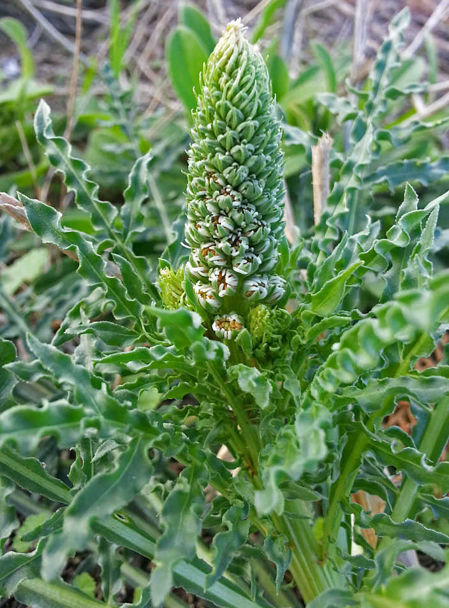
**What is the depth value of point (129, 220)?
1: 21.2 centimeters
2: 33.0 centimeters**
2

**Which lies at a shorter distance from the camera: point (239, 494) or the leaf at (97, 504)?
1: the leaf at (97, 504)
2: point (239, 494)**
1

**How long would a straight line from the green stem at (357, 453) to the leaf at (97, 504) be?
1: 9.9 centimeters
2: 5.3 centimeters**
1

